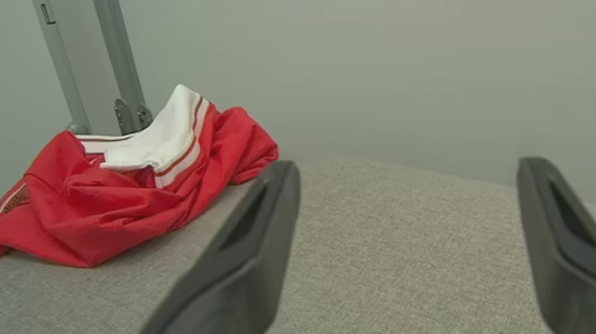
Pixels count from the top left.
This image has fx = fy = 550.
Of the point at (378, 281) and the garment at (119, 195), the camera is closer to the point at (378, 281).
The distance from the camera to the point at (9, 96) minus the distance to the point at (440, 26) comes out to 20.9 cm.
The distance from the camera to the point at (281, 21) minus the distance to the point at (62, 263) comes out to 35.3 cm.
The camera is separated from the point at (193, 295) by 8.2 cm.
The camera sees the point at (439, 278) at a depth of 34.0 cm.
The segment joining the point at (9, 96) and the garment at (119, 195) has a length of 53.3 cm.
